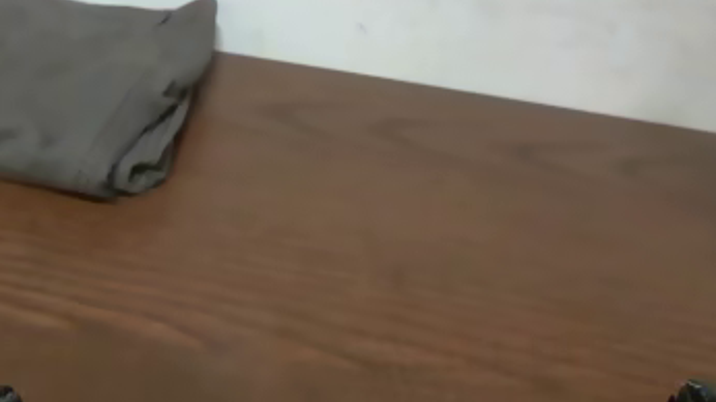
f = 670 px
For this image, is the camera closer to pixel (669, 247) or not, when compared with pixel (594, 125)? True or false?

True.

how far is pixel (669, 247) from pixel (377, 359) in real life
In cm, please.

24.4 cm.

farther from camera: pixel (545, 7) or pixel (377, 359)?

Pixel (545, 7).

